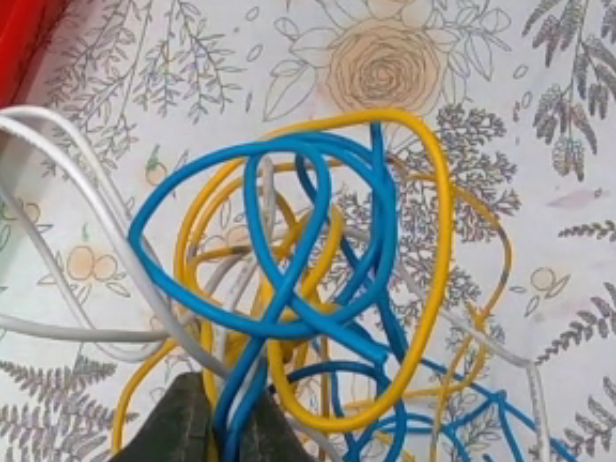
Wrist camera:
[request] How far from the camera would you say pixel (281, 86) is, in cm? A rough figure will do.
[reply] That's 31 centimetres.
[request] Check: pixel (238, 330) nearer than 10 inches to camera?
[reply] Yes
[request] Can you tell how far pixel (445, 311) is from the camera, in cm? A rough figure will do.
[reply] Looks like 28 centimetres.
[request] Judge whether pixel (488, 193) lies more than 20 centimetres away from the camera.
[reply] Yes
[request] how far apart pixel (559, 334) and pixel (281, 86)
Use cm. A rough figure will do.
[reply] Straight line: 13 centimetres.
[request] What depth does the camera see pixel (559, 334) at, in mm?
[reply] 276 millimetres, roughly.
